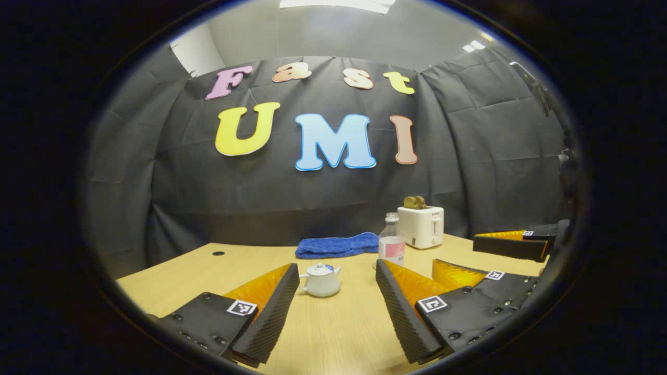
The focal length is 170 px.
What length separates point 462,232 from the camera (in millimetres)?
704

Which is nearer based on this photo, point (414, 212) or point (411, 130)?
point (414, 212)

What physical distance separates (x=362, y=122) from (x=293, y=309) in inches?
35.70

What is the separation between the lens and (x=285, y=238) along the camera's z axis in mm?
724

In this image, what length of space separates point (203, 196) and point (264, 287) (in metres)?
0.829

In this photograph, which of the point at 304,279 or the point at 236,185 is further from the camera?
the point at 236,185

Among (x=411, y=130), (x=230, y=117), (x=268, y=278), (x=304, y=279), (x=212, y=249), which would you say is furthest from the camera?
(x=411, y=130)

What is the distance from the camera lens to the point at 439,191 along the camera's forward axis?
0.798m

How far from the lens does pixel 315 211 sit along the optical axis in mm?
746

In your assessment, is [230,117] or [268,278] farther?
[230,117]

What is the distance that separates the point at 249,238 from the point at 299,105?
826 millimetres

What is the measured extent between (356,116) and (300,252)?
78.0 cm

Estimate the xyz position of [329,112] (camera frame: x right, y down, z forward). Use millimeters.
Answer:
(-20, -483, 793)

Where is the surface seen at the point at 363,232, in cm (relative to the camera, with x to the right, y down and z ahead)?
(14.8, 21.9, 77.2)

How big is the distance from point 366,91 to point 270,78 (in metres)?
0.624

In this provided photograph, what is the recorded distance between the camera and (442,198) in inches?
31.01

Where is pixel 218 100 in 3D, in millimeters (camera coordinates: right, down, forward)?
(-733, -667, 713)

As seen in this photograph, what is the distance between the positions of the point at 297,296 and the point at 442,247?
0.548m

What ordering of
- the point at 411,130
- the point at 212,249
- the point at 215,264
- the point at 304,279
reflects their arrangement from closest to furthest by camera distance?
the point at 304,279 < the point at 215,264 < the point at 212,249 < the point at 411,130

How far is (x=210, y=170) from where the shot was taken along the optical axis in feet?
2.189

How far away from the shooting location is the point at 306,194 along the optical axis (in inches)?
29.25

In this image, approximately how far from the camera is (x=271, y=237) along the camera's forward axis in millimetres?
714

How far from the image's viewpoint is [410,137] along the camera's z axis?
0.826 m
